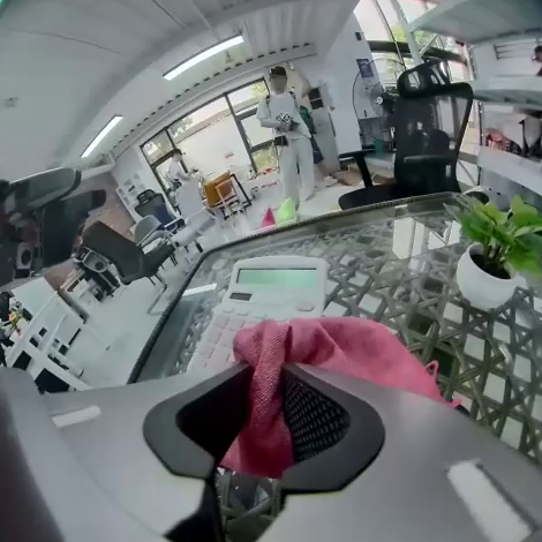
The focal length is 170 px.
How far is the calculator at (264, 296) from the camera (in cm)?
18.7
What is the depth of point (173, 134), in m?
3.163
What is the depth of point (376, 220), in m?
0.285
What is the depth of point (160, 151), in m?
3.437
